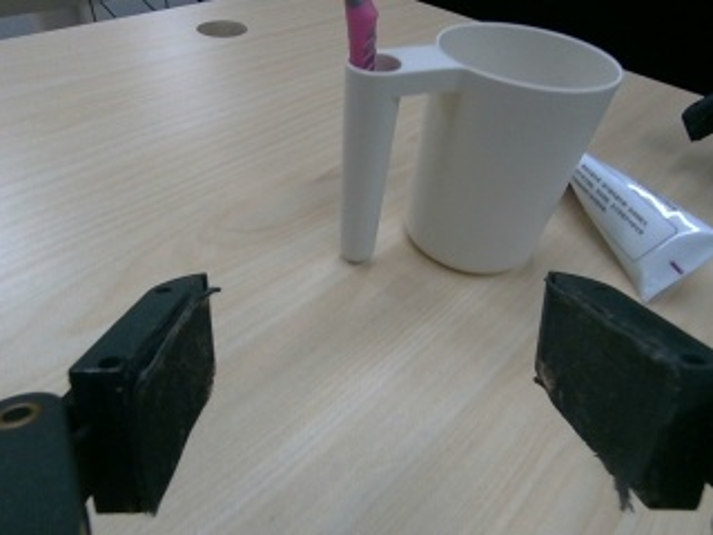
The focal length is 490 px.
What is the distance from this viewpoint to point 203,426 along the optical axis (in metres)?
0.17

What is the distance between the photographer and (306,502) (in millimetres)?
158

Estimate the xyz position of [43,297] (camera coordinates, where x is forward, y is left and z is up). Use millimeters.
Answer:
(208, 139, -13)

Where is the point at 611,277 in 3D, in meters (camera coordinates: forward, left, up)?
(0.254, -0.131, -0.005)

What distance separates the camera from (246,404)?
18.2cm

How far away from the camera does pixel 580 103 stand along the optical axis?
0.18 m

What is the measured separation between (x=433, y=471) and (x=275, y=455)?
56 millimetres

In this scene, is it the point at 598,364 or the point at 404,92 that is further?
the point at 404,92

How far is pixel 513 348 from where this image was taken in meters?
0.21

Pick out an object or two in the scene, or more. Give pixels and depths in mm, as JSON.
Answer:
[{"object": "toothpaste tube", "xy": [649, 224], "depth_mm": 246}, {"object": "cup", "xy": [506, 146], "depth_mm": 192}]

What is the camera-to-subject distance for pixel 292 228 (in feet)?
0.85

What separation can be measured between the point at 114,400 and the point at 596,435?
0.07 metres

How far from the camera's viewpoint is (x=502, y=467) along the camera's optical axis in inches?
6.86

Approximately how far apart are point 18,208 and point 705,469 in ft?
0.98

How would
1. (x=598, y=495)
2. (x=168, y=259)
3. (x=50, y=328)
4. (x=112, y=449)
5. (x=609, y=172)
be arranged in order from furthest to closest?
(x=609, y=172), (x=168, y=259), (x=50, y=328), (x=598, y=495), (x=112, y=449)

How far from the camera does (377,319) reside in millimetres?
218

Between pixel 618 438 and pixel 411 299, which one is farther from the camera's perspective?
pixel 411 299

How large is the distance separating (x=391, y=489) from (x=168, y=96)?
32.0cm
